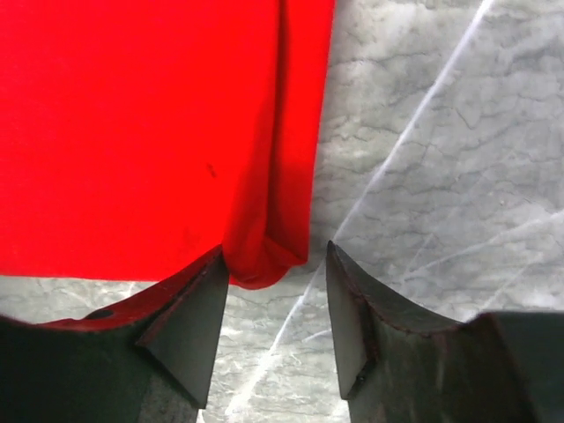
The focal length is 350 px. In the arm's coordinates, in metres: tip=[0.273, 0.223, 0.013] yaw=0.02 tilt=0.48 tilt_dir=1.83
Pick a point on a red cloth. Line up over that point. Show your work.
Red cloth: at (159, 121)
Spot straight below the gripper: (276, 252)
Offset right in the image ≈ -0.043 m
Offset up in the image ≈ 0.056 m
Image right, in the arm's axes = (cos(yaw), sin(yaw)) = (cos(0.02), sin(0.02)) = (1.000, 0.020)
Image up, in the arm's axes = (-sin(yaw), cos(yaw)) = (-0.020, 1.000)
Move = offset right × image right + offset up × image up = -0.043 × (1.000, 0.020) + 0.056 × (-0.020, 1.000) = (-0.044, 0.055) m
Target = tip + move = (0.273, 0.223) + (-0.044, 0.055) = (0.229, 0.278) m
Length of the move = √((-0.044)² + 0.055²) = 0.070 m
Already lined up (within 0.02 m)? 0.070 ≥ 0.02, so no
